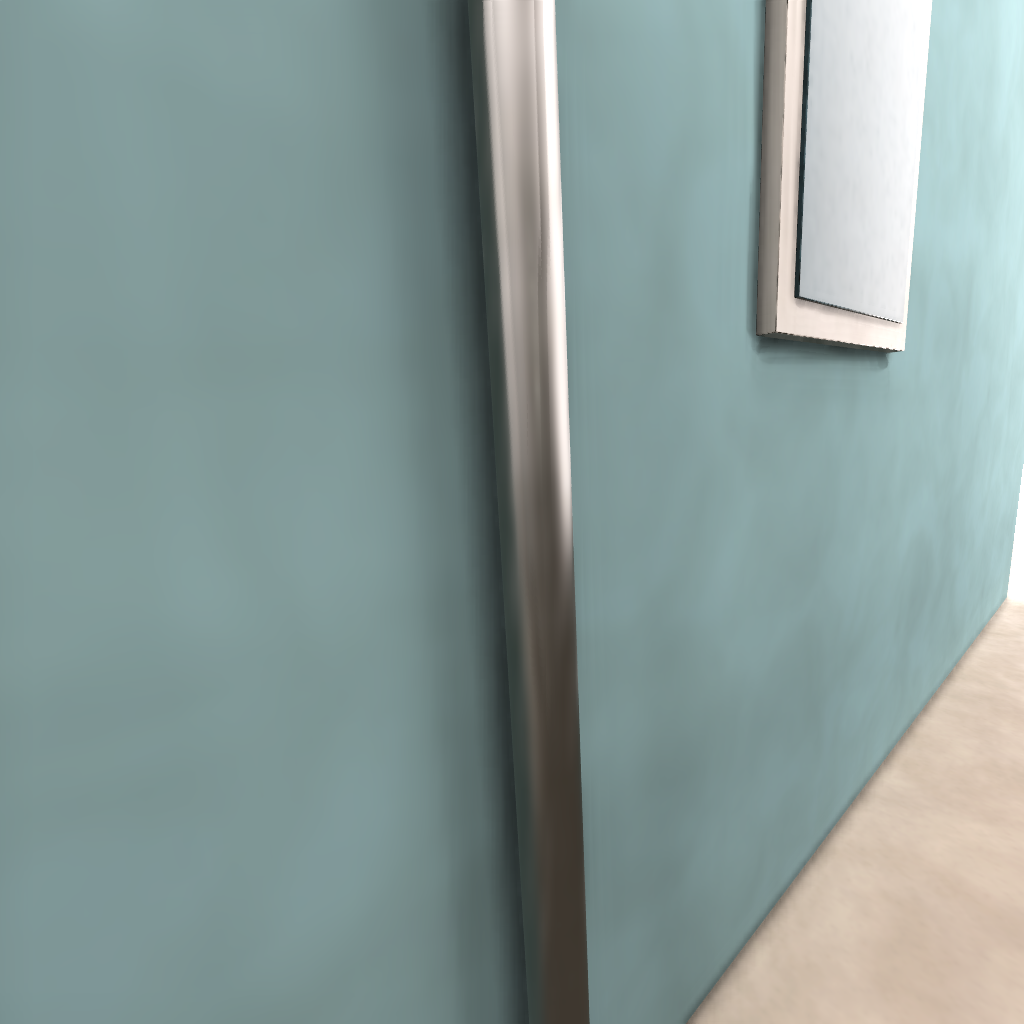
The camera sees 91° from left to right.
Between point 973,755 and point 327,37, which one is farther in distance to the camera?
point 973,755

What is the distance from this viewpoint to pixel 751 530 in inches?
42.17

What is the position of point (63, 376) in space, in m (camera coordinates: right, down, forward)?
(-0.341, -0.103, 0.378)

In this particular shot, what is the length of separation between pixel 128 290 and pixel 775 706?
144.5cm

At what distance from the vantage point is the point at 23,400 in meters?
0.366

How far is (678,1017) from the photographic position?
109.7 centimetres

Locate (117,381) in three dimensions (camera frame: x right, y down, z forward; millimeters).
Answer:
(-316, -104, 397)

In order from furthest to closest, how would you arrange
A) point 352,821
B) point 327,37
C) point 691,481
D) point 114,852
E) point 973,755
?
point 973,755 → point 691,481 → point 352,821 → point 327,37 → point 114,852

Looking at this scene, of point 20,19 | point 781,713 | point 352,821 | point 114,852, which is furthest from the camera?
point 781,713

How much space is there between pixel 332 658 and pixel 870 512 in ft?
5.382

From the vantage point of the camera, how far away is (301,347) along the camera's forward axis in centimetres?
47.9

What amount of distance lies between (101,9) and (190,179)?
0.372 ft

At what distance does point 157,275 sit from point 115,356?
7.5 cm

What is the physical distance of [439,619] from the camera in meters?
0.607

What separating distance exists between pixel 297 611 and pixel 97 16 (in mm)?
495

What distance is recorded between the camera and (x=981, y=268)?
2.053 m

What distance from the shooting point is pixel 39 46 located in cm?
35.2

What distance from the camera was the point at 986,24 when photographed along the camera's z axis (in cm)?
174.3

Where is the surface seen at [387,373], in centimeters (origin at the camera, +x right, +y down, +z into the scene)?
(-13.4, -14.9, 53.4)

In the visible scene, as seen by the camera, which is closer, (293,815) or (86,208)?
(86,208)

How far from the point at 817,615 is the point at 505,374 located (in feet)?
4.071

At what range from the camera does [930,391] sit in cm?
178.6

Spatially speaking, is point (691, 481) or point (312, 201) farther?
point (691, 481)
